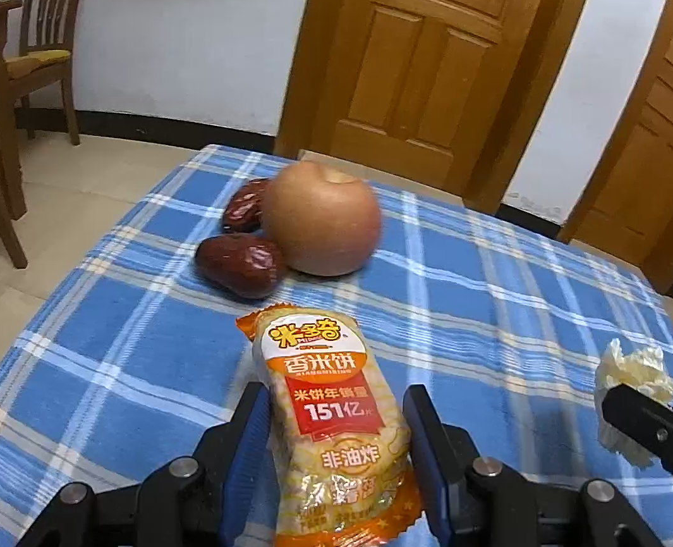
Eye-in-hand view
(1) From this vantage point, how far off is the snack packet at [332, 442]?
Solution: approximately 0.095 meters
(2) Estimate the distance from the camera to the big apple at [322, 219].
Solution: approximately 0.211 meters
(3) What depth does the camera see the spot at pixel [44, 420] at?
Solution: approximately 0.129 meters
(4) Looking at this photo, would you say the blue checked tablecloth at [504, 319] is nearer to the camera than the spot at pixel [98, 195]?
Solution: yep
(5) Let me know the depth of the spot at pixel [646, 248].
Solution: approximately 1.789 meters
